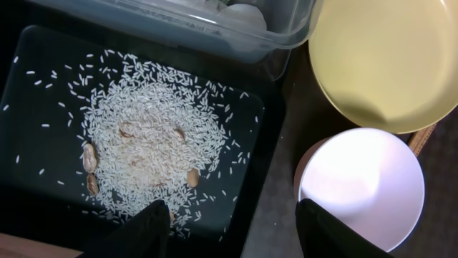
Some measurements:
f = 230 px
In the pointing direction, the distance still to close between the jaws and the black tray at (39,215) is 9.2 centimetres.
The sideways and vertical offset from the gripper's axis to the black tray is 18.5 centimetres left and 10.0 centimetres down.
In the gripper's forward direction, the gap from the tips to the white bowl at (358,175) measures 13.0 centimetres.
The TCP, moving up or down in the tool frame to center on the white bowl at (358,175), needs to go 8.1 centimetres down.
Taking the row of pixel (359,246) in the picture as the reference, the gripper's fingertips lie above it.
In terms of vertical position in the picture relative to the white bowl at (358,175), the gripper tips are further down.
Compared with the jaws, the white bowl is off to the right.
